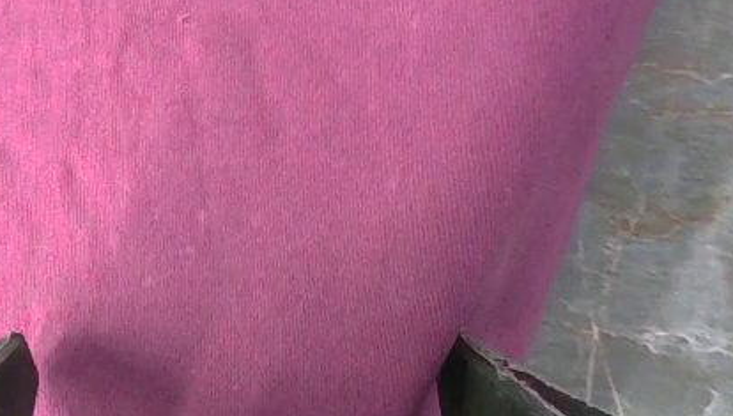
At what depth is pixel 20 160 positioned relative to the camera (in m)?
0.170

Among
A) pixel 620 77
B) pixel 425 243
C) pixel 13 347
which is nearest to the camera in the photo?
pixel 13 347

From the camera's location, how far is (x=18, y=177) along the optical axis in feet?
0.554

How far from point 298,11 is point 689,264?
0.337 ft

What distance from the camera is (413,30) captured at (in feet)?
0.511

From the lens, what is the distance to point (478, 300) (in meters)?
0.152

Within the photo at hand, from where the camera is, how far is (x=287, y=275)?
0.485 feet

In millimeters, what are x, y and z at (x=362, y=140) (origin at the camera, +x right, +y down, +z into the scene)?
(-1, -13, 152)

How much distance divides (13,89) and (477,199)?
0.364 ft

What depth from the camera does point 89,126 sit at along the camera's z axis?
0.547 feet

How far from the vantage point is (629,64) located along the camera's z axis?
182mm

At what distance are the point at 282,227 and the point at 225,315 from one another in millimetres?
21

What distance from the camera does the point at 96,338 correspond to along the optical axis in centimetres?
15.4

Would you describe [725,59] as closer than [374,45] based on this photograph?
No

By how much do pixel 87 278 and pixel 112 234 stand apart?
1.1 cm

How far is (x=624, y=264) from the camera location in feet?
0.608

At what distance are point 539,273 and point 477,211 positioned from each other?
0.034 meters

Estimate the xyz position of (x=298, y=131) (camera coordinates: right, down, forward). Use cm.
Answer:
(-1.4, -1.5, 15.5)

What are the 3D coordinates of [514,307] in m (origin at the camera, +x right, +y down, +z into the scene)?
(0.031, 0.021, 0.169)

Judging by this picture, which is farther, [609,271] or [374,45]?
[609,271]

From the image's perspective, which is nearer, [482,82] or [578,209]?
[482,82]

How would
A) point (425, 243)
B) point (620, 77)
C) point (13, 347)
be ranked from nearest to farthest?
point (13, 347), point (425, 243), point (620, 77)

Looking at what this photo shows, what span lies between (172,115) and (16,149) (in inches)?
1.65
